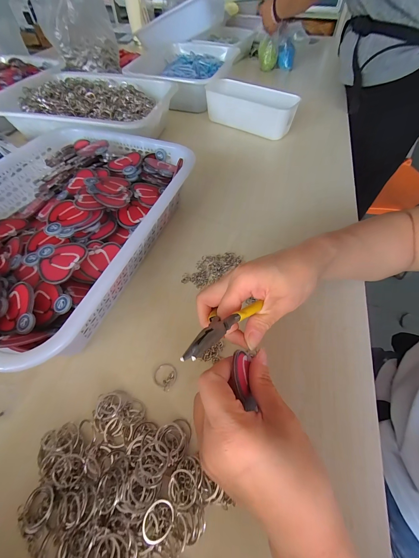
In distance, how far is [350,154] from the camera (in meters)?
0.63

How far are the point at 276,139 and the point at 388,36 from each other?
32.4 centimetres

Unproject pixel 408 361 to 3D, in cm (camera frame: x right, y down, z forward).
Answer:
(29.6, 12.4, 34.9)

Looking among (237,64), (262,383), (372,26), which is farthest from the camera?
(237,64)

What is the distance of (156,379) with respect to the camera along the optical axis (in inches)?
9.68

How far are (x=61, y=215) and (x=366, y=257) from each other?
14.08 inches

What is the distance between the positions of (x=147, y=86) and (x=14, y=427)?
686mm

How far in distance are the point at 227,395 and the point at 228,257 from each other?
0.708ft

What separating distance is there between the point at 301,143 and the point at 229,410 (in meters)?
0.65

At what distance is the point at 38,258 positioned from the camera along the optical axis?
25.3 centimetres

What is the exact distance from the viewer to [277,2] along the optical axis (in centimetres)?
58.9

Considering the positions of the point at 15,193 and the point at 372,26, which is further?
the point at 372,26

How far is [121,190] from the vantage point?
1.011 ft

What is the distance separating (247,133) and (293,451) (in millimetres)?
607

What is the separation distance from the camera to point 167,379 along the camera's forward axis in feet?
0.81

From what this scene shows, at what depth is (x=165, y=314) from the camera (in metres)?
0.29

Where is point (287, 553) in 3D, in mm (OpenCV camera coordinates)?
(44, 153, 131)

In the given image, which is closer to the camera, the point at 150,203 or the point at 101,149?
the point at 150,203

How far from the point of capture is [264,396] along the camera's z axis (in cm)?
16.9

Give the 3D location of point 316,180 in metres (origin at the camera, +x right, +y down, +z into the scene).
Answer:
(0.313, -0.288, 0.684)

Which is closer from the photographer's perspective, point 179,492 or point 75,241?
point 179,492

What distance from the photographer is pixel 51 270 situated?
24.5cm

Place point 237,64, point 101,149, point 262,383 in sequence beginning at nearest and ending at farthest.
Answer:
point 262,383, point 101,149, point 237,64
